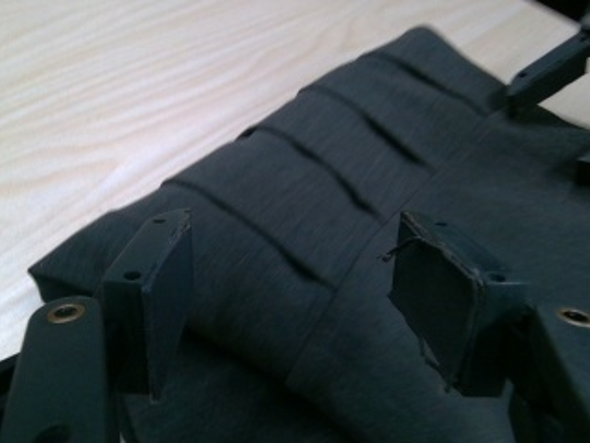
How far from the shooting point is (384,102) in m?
0.218

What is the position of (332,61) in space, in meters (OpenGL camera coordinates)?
(0.027, 0.119, -0.300)

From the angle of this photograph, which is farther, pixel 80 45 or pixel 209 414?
pixel 80 45

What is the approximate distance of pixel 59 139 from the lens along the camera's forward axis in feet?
0.643

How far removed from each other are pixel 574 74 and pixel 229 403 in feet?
0.763

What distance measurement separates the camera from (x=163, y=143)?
21.2cm

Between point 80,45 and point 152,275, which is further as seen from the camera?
point 80,45

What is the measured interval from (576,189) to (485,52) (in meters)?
0.220

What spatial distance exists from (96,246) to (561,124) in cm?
23.4

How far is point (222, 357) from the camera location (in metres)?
0.136

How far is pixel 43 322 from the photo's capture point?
2.46 inches

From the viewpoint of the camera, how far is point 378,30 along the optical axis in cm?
34.7

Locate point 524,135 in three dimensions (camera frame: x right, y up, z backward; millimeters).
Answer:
(118, 44, -216)

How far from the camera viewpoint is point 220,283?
143 mm

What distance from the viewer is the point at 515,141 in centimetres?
21.4

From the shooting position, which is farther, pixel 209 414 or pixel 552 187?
pixel 552 187

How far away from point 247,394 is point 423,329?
0.212ft

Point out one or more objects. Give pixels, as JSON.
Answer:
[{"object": "cloth", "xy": [314, 185]}]
